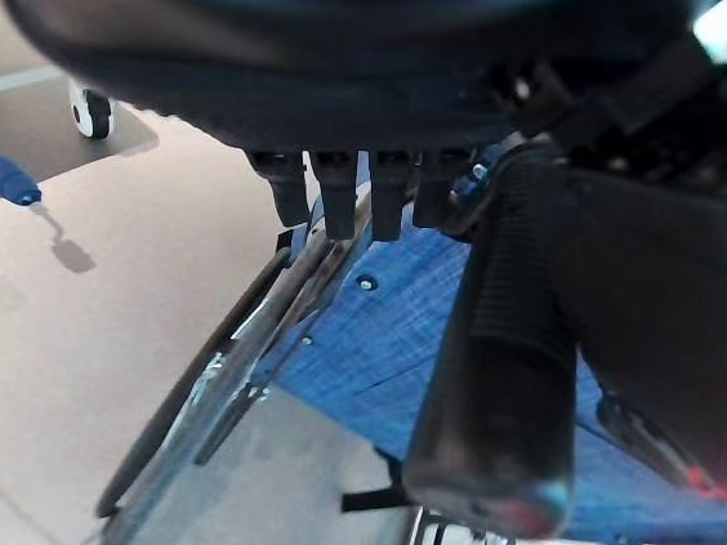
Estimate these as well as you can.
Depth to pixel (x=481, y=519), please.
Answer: approx. 74mm
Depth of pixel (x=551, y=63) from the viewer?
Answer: approx. 55mm
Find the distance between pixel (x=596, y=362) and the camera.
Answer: approx. 72mm
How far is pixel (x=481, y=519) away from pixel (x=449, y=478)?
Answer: approx. 10mm
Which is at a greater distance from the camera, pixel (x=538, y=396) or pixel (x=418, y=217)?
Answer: pixel (x=418, y=217)
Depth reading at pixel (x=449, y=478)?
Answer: approx. 74mm
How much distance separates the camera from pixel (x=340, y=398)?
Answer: approx. 528mm
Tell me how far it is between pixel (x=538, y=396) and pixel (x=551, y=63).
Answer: approx. 61mm
